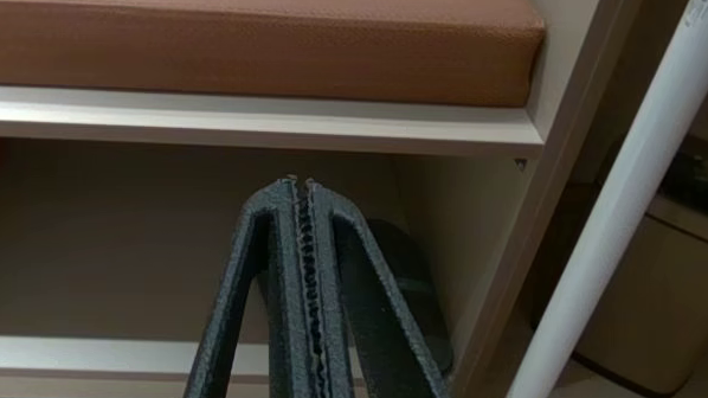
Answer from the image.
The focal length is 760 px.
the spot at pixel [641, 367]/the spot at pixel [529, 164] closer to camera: the spot at pixel [529, 164]
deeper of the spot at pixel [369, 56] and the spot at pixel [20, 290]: the spot at pixel [20, 290]
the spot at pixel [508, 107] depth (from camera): 78.0 cm
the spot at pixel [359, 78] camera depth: 73.7 cm
